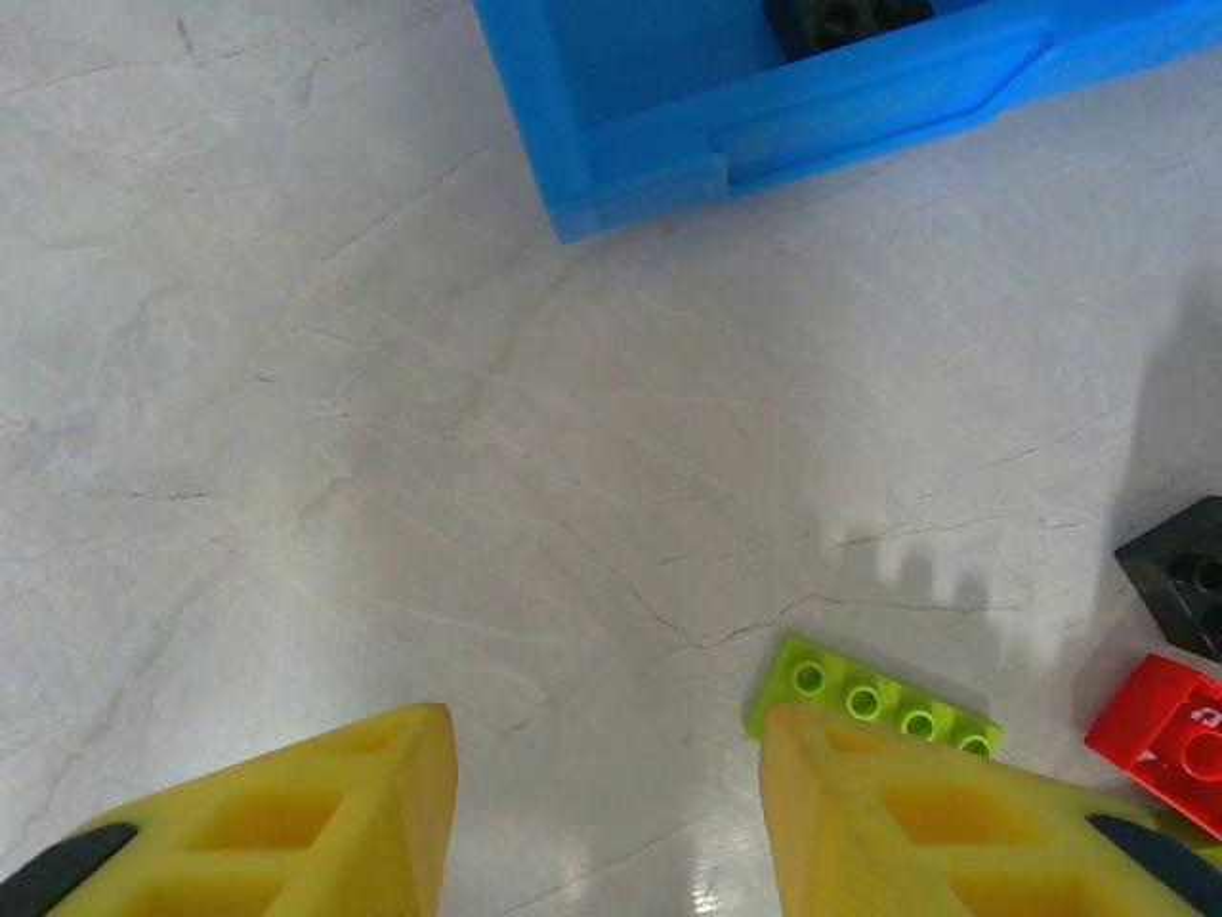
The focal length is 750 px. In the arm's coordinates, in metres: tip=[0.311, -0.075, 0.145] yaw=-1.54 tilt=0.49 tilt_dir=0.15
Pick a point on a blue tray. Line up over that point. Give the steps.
Blue tray: pixel (694, 115)
Going straight down, the gripper lands at: (630, 595)
Offset right in the picture ≈ 0.016 m
Offset up in the picture ≈ 0.113 m
Picture right, in the arm's axes = (cos(yaw), sin(yaw)) = (cos(-1.54), sin(-1.54)) = (0.031, -1.000)
Picture up, in the arm's axes = (-sin(yaw), cos(yaw)) = (1.000, 0.031)
Move = offset right · picture right + offset up · picture up = 0.016 · (0.031, -1.000) + 0.113 · (1.000, 0.031) = (0.113, -0.012) m
New position = tip + move = (0.311, -0.075) + (0.113, -0.012) = (0.424, -0.087) m
Distance to move = √(0.113² + (-0.012)²) = 0.114 m
Lined up already (within 0.02 m)? 0.114 ≥ 0.02, so no
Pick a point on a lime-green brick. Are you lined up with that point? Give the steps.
Lime-green brick: pixel (808, 673)
Going straight down, the gripper lands at: (630, 595)
Offset right in the picture ≈ 0.049 m
Offset up in the picture ≈ -0.020 m
Picture right, in the arm's axes = (cos(yaw), sin(yaw)) = (cos(-1.54), sin(-1.54)) = (0.031, -1.000)
Picture up, in the arm's axes = (-sin(yaw), cos(yaw)) = (1.000, 0.031)
Move = offset right · picture right + offset up · picture up = 0.049 · (0.031, -1.000) + (-0.020) · (1.000, 0.031) = (-0.018, -0.050) m
New position = tip + move = (0.311, -0.075) + (-0.018, -0.050) = (0.293, -0.125) m
Distance to move = √((-0.018)² + (-0.050)²) = 0.053 m
Lined up (within 0.02 m)? 0.053 ≥ 0.02, so no
